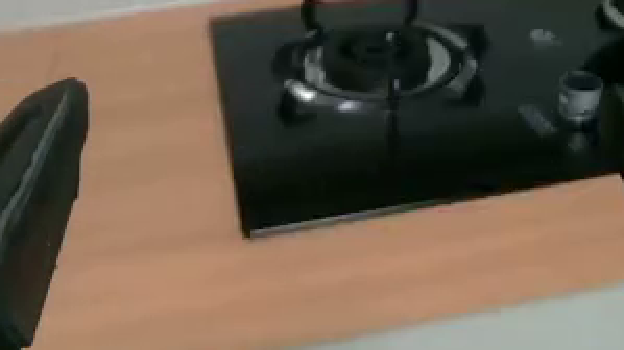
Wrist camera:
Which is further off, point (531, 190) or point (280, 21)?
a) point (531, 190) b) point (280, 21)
b

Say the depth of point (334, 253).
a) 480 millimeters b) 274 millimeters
a

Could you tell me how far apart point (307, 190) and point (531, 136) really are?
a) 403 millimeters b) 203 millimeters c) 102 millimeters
b

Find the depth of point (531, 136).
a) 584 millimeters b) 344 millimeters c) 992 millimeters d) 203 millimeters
a

